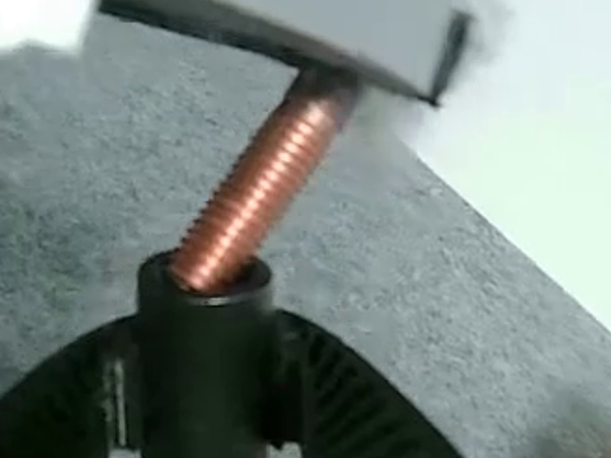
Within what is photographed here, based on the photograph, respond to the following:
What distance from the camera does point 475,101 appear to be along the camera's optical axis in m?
0.521

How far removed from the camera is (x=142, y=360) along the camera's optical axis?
114mm

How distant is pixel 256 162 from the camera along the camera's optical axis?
12.5cm

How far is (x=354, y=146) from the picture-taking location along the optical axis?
52.4cm

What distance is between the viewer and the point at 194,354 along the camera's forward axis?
11.2cm

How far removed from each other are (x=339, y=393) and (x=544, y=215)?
1.381ft

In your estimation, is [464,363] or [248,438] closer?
[248,438]

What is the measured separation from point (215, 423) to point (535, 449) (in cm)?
28.8

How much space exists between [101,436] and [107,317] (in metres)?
0.213

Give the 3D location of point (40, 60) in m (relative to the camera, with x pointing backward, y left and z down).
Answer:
(-0.424, 0.137, -0.087)

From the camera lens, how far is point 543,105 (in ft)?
1.633

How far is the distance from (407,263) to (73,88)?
0.638ft

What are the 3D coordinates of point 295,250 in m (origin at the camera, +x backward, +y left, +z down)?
(-0.401, 0.005, 0.010)

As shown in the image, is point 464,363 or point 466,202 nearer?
point 464,363

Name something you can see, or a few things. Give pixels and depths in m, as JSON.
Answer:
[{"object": "black sleeve", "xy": [196, 442], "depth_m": 0.115}]

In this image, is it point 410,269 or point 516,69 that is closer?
point 410,269

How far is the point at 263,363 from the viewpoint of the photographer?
11.9cm

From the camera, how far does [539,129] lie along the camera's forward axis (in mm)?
501
